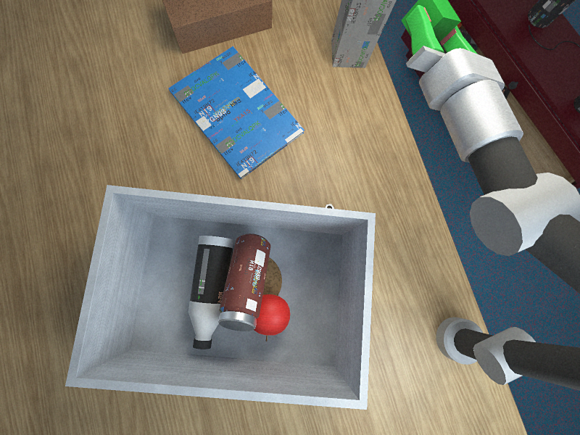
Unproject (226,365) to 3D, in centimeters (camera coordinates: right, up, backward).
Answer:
(-10.2, -23.8, -52.2)

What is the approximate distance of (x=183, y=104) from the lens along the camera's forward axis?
64.8cm

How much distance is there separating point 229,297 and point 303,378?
0.166 meters

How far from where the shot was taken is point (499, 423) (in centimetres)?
58.7

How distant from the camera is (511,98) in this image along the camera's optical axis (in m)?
1.333

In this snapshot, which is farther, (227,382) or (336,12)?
(336,12)

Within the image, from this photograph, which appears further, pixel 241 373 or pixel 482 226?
pixel 241 373

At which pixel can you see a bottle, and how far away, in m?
[209,286], 0.537 m

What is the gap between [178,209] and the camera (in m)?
0.530

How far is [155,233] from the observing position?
23.92 inches

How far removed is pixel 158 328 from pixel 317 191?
389mm

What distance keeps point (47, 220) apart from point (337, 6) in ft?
2.444

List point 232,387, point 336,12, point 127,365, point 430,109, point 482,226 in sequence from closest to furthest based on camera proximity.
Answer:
point 482,226, point 232,387, point 127,365, point 336,12, point 430,109

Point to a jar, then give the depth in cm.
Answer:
(245, 283), 49.9 cm

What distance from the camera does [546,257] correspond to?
281mm

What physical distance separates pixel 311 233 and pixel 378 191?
163mm

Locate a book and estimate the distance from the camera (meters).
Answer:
(236, 112), 0.652 meters

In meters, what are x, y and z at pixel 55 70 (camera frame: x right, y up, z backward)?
(-0.475, 0.297, -0.657)

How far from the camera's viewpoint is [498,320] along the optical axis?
1.453 m

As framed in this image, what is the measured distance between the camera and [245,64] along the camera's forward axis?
67.3 cm
